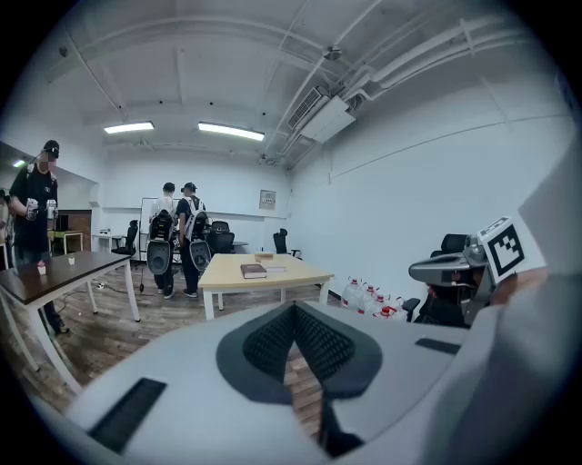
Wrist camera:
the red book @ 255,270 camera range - 0.937 meters
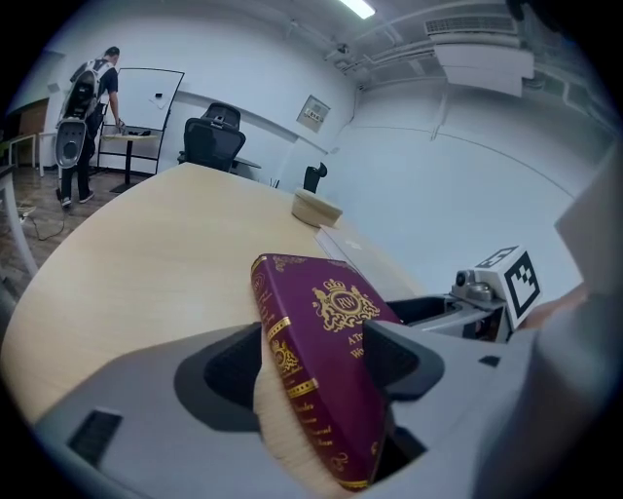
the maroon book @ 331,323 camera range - 0.122 meters
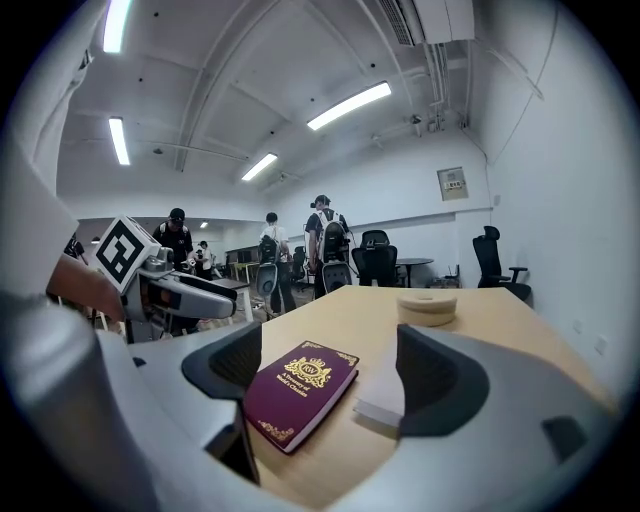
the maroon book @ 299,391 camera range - 0.197 meters
